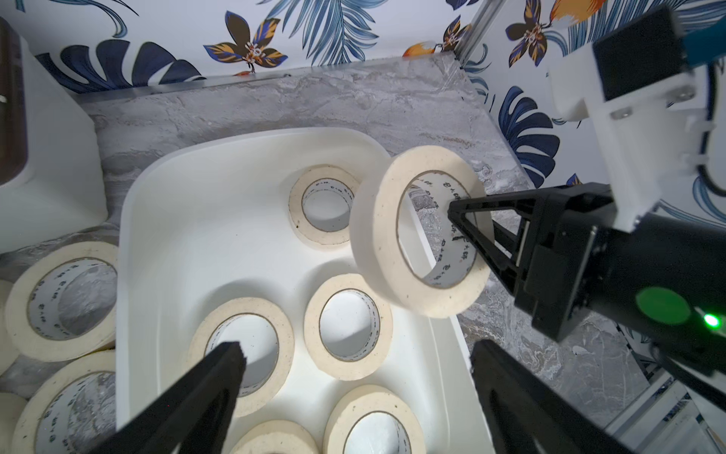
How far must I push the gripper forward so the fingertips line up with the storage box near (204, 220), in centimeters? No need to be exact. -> 26 cm.
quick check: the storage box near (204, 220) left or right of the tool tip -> That's left.
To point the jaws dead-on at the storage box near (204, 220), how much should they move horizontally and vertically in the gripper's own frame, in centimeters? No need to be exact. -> It's 22 cm left and 8 cm down in the gripper's frame.
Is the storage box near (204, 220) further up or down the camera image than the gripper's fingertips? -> The storage box near (204, 220) is further up in the camera image.
